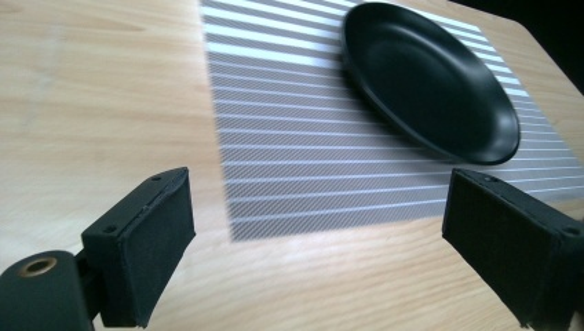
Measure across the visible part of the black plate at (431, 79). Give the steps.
Actual span: about 20.4 cm
Edge pixels: (346, 16), (514, 152)
Span in the image = sqrt((514 - 346)^2 + (152 - 16)^2) = 216 px
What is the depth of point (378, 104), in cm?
23.7
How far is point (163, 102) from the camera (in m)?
0.195
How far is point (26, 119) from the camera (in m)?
0.159
